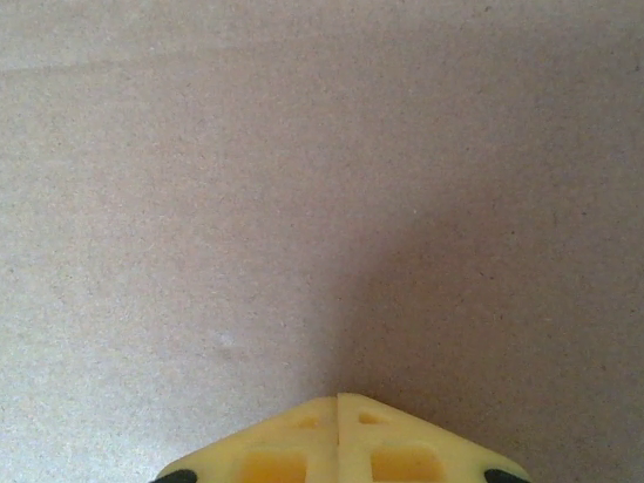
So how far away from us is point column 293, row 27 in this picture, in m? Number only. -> 0.097
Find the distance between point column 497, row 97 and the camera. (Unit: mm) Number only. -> 87
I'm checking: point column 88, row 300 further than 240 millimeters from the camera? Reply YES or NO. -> NO
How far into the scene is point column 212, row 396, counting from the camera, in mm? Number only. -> 102
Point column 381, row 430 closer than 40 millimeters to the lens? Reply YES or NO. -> NO
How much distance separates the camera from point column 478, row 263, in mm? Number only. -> 88
